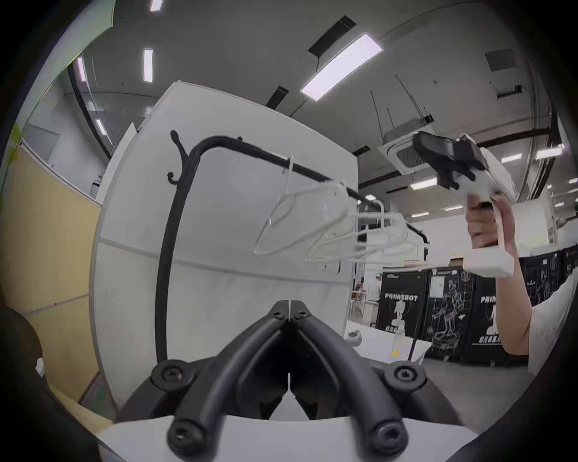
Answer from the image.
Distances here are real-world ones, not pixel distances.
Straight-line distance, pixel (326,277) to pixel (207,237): 550 millimetres.
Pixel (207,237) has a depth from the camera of 553 millimetres.
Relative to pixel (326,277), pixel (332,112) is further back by 3018 millimetres.
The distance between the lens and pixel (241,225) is 621 millimetres.
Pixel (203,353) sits 466 millimetres from the camera.
